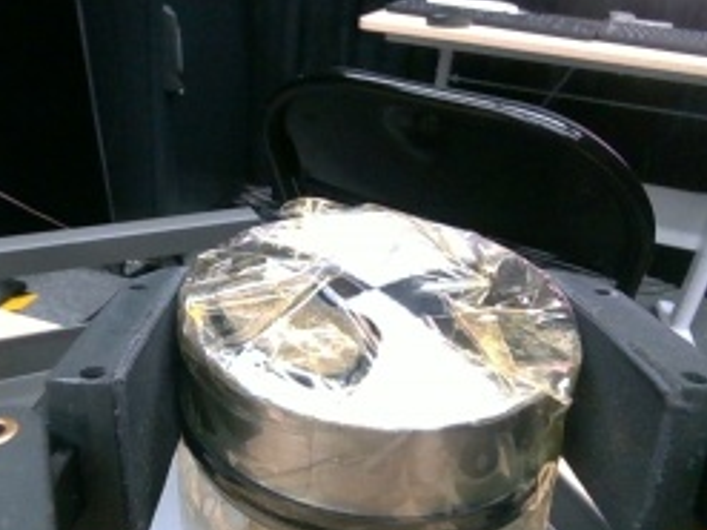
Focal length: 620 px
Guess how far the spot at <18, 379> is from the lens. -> Close to 0.261 metres.
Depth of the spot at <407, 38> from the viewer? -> I'd say 1.519 metres.
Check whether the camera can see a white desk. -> yes
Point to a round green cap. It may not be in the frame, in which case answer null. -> null
